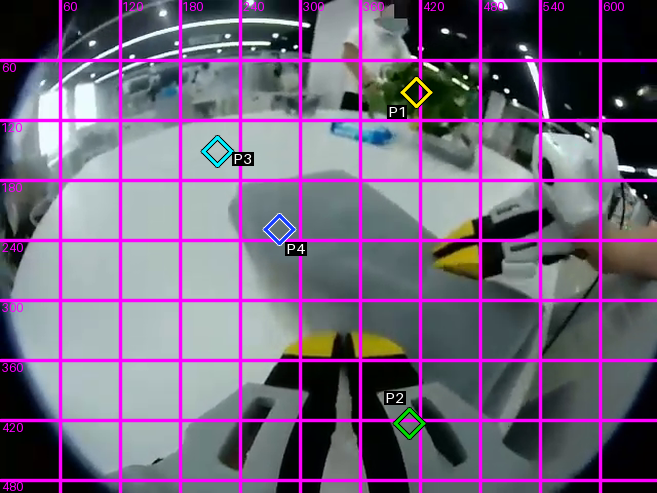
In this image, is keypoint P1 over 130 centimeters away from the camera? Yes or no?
No.
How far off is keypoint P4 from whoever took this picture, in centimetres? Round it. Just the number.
22
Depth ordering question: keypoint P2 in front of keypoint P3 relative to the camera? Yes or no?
Yes.
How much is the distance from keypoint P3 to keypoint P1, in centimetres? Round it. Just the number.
58
